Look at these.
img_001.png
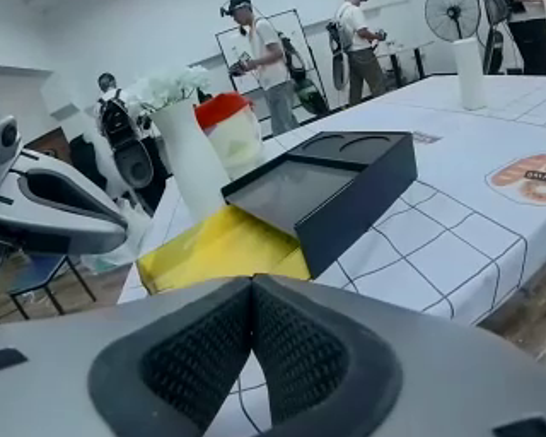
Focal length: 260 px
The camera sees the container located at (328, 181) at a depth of 35.9 centimeters.
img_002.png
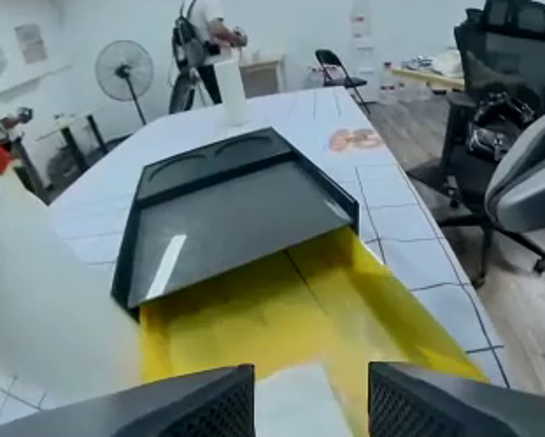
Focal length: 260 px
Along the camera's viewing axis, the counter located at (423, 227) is 27.6 centimeters out.
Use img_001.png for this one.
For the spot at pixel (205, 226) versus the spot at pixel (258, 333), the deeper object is the spot at pixel (205, 226).
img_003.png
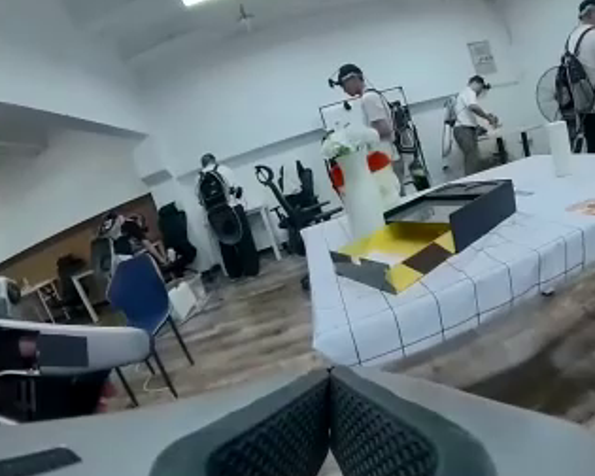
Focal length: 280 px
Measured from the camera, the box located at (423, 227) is 55.7 centimeters away.
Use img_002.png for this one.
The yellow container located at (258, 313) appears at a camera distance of 22.8 centimeters.
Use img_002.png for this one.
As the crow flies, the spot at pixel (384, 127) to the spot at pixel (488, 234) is 192.5 centimeters.
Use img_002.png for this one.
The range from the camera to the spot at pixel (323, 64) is 278.9 centimeters.
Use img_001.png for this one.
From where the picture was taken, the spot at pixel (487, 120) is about 45.2 centimeters away.
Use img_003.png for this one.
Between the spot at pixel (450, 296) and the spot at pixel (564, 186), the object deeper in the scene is the spot at pixel (564, 186).
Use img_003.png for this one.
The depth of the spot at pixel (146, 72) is 353.9 centimeters.
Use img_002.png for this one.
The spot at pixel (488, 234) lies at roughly 99.1 centimeters from the camera.
